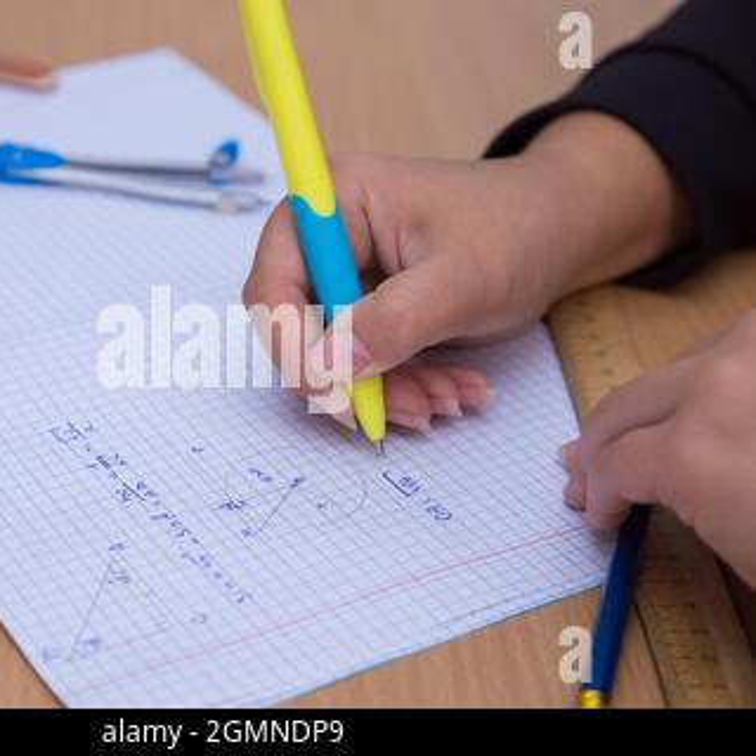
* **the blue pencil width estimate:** 0.8cm
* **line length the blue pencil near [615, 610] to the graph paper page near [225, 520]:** 10.7cm
